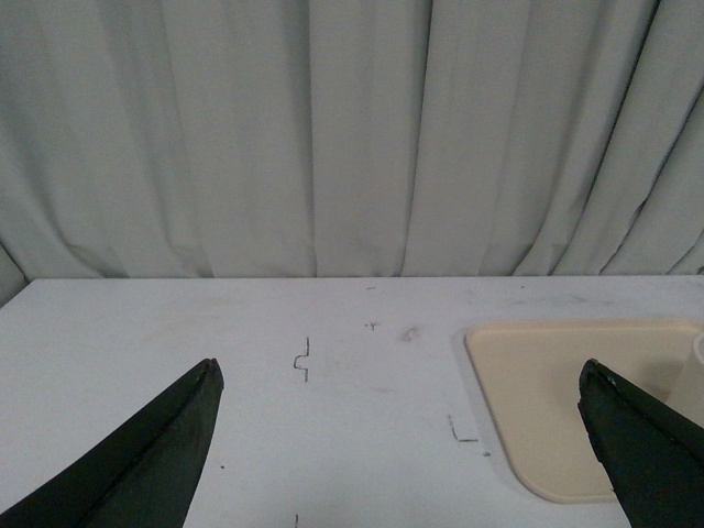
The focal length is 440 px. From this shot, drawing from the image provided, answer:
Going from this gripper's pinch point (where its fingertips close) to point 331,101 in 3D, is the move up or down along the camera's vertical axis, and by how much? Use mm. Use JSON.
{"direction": "up", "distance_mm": 199}

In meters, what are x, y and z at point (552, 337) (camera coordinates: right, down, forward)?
(0.237, 0.079, 0.516)

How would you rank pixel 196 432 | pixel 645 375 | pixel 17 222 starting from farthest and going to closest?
pixel 17 222, pixel 645 375, pixel 196 432

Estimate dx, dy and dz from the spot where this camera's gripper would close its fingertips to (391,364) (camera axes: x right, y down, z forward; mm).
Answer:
(34, 81, 375)

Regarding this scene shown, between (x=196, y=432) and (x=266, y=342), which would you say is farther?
(x=266, y=342)

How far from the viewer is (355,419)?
0.41 m

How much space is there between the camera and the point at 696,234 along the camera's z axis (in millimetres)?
590

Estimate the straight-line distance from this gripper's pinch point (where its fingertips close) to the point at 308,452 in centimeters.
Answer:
31.4

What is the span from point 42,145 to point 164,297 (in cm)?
22.5

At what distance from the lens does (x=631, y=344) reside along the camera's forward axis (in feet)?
1.65

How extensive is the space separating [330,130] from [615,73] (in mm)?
308

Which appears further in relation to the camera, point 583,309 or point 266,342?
point 583,309

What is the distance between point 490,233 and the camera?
1.897 ft

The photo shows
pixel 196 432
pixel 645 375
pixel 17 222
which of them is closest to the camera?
pixel 196 432

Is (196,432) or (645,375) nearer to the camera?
(196,432)

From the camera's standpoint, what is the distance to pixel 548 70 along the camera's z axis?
467 mm

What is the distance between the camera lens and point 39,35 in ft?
1.39

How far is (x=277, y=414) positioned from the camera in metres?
0.42

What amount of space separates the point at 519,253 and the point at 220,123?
0.42 meters

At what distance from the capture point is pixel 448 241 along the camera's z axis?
58.1 cm

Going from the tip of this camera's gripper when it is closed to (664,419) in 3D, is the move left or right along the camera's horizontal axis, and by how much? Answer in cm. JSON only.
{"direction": "right", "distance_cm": 4.8}

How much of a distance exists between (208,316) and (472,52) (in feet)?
1.39

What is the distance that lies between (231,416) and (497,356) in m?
0.29

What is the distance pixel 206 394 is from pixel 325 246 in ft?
1.62

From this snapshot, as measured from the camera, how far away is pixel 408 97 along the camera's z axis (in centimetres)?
46.4

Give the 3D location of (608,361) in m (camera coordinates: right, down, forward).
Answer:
(0.283, 0.100, 0.479)

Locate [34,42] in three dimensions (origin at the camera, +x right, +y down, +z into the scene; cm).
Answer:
(-31.2, -22.4, 42.8)
